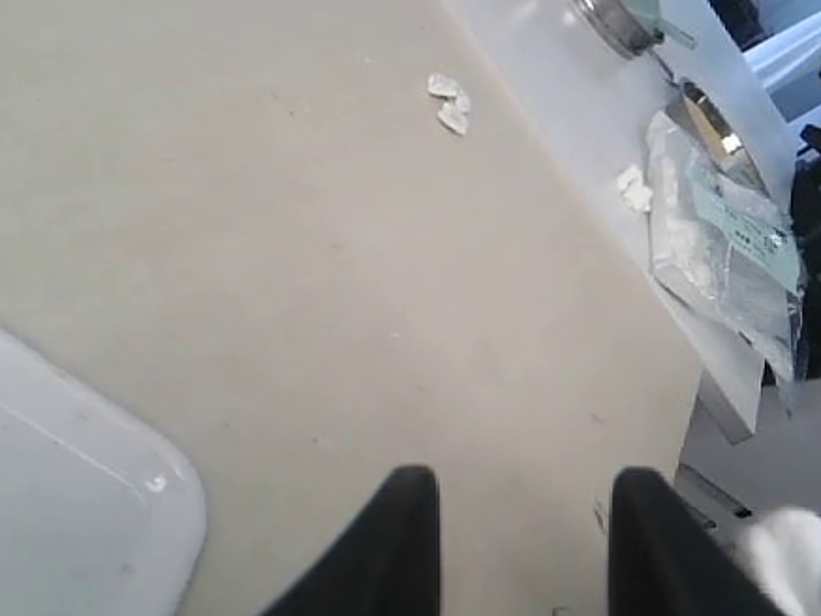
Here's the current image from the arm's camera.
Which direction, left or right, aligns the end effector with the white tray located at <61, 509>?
left
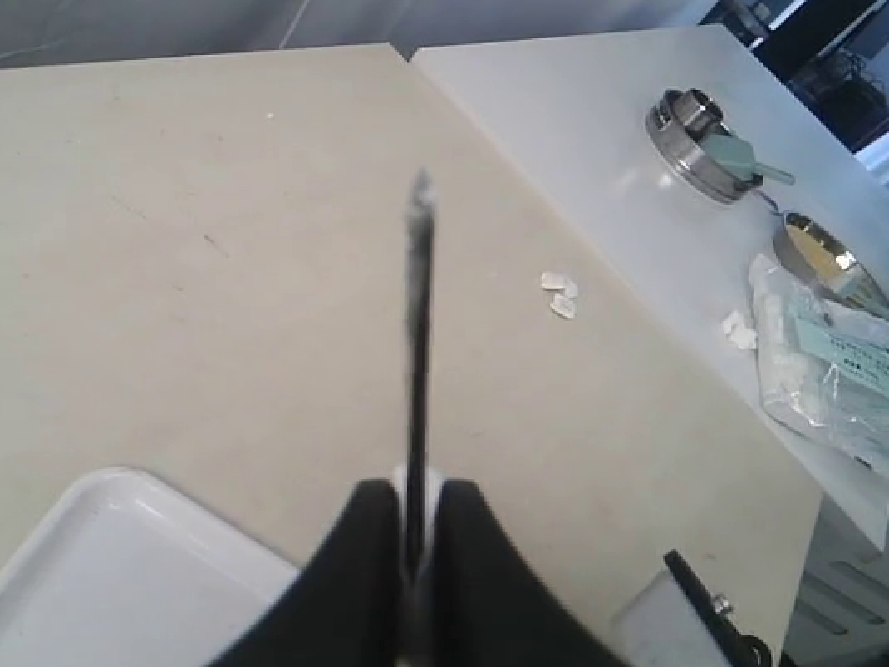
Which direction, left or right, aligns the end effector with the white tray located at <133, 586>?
left
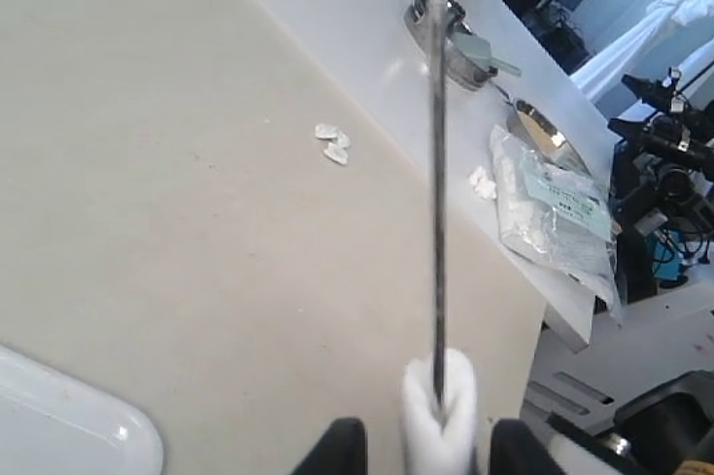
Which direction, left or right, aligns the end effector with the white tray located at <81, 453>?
left
